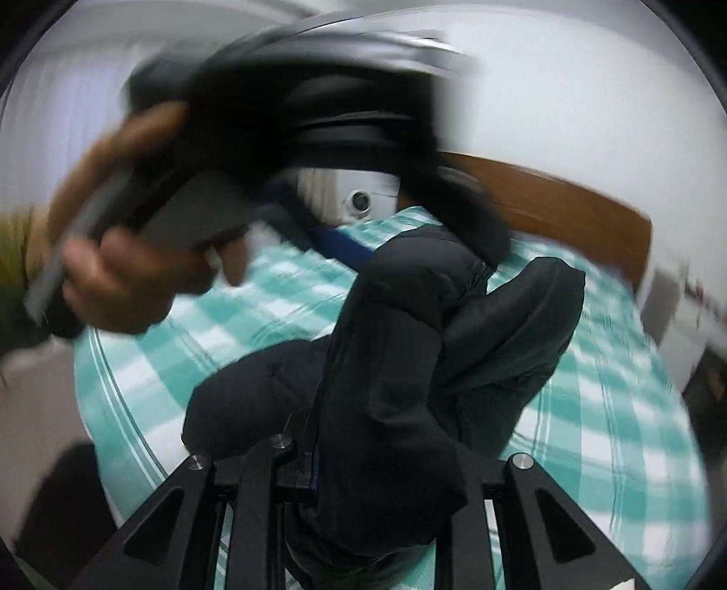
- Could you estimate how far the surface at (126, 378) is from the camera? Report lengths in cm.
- 34.8 centimetres
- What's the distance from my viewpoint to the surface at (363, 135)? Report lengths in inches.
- 2.5 inches
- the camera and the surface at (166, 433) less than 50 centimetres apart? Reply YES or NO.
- YES
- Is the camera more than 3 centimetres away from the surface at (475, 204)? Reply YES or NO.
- YES
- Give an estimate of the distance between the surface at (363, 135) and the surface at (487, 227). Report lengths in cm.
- 4.3 centimetres
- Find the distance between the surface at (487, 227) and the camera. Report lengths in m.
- 0.073 metres
